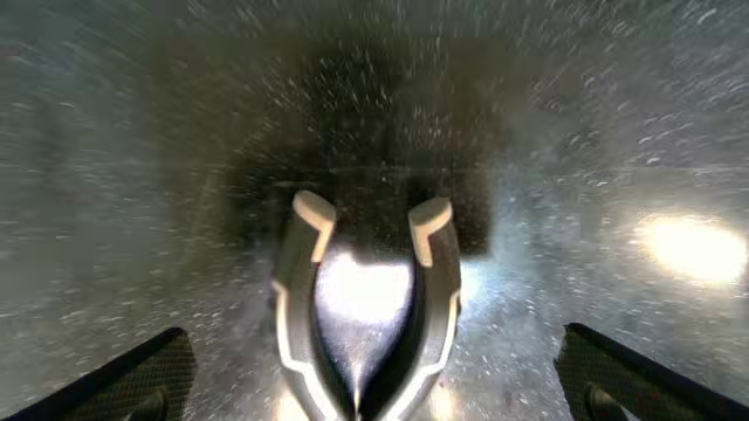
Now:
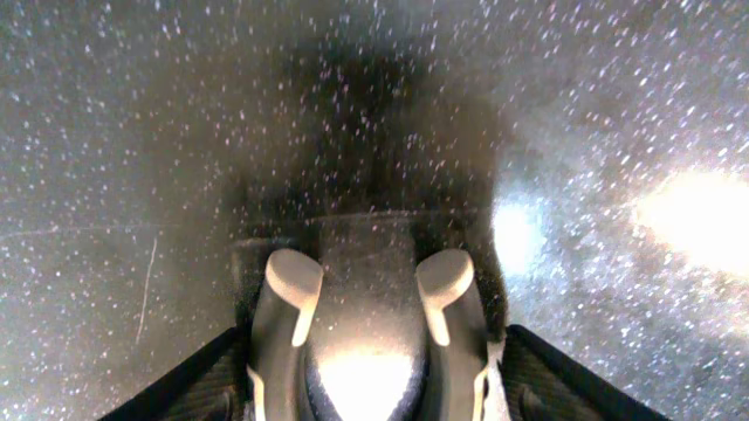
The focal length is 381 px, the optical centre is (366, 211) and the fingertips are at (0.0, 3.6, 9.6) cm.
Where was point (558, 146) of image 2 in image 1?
[525, 125]
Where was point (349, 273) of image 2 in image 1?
[361, 214]
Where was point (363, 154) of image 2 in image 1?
[379, 120]
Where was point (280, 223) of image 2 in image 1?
[311, 170]
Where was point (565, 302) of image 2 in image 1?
[527, 251]
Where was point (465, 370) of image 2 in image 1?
[443, 286]
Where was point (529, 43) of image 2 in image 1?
[507, 47]
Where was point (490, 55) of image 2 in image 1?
[479, 53]
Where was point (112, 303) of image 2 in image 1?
[169, 227]
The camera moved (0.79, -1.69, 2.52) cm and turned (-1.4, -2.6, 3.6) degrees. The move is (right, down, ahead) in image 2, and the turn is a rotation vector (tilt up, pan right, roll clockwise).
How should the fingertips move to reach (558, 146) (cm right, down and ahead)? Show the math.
Same point in image 1: (525, 125)
Lens distortion: small
Corrected for the turn = (525, 125) rotated by (1.4, 2.6, -3.6) degrees = (541, 103)
Disparity in y = 103 - 146 = -43 px
Pixels from centre = 103 - 211 = -108 px
Depth = (focal length * move down - pixels from centre * move ahead) / disparity = (381 * (-1.69) - (-108) * 2.52) / (-43) = (-643.89 - (-272.16)) / (-43) = -371.73 / (-43) = 8.6 cm
Right of the camera = (x - centre x) * depth / focal length = (558 - 366) * 8.6 / 381 = 4.3 cm
Down from the camera = (y - centre y) * depth / focal length = (146 - 211) * 8.6 / 381 = -1.5 cm
Offset = (right, down, depth) - fingertips = (4.3, -1.5, 8.6) - (0.0, 3.6, 9.6) = (4.3, -5.1, -1.0) cm
Between the fingers? no
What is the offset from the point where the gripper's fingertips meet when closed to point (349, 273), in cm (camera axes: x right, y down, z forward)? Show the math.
Same point in image 1: (361, 214)
Lens distortion: small
Corrected for the turn = (361, 214) rotated by (1.4, 2.6, -3.6) degrees = (378, 204)
Disparity in y = 204 - 273 = -69 px
Pixels from centre = 204 - 211 = -7 px
Depth = (focal length * move down - pixels from centre * move ahead) / disparity = (381 * (-1.69) - (-7) * 2.52) / (-69) = (-643.89 - (-17.64)) / (-69) = -626.25 / (-69) = 9.1 cm
Right of the camera = (x - centre x) * depth / focal length = (349 - 366) * 9.1 / 381 = -0.4 cm
Down from the camera = (y - centre y) * depth / focal length = (273 - 211) * 9.1 / 381 = 1.5 cm
Offset = (right, down, depth) - fingertips = (-0.4, 1.5, 9.1) - (0.0, 3.6, 9.6) = (-0.4, -2.1, -0.5) cm
Between the fingers? no
